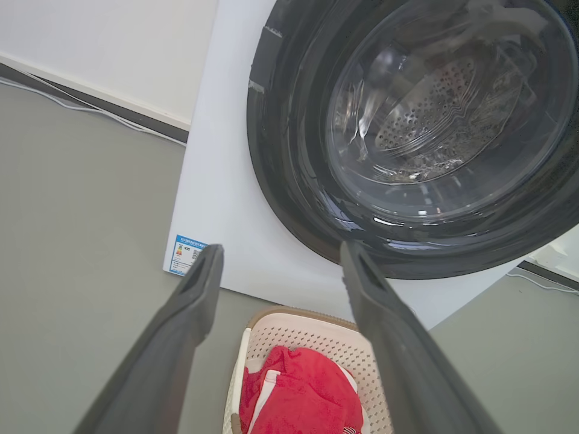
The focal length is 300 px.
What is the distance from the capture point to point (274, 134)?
354mm

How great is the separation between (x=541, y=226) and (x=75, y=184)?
34.90 inches

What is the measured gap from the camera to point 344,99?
0.350m

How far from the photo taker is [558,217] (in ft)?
1.232

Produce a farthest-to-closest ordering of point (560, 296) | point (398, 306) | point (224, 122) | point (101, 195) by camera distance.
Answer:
point (560, 296) > point (101, 195) > point (224, 122) > point (398, 306)

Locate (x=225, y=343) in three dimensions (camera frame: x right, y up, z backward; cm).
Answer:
(-11.4, -22.7, -52.5)

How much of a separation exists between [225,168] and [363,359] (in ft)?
1.307

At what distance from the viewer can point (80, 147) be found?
74.7cm

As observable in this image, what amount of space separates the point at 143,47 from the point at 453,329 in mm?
1135

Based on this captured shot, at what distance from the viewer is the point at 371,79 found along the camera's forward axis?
339 mm

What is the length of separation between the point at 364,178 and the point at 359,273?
35.0 centimetres

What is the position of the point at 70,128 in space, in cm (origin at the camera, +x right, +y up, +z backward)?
(-61.3, 24.9, -78.6)

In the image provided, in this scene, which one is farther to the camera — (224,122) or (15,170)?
(15,170)

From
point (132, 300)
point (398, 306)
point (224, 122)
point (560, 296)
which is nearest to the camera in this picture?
point (398, 306)

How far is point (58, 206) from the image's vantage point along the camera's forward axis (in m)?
0.600

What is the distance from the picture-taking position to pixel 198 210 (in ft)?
1.517

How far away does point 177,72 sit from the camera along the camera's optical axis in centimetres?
80.2

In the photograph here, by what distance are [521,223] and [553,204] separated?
1.74 inches

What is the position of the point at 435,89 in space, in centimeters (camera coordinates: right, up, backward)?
(17.5, 15.4, -34.4)

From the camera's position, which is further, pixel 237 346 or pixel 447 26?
pixel 237 346

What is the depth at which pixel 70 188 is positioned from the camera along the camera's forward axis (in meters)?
0.644

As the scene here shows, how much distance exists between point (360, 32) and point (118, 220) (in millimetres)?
596

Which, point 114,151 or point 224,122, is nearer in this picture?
point 224,122
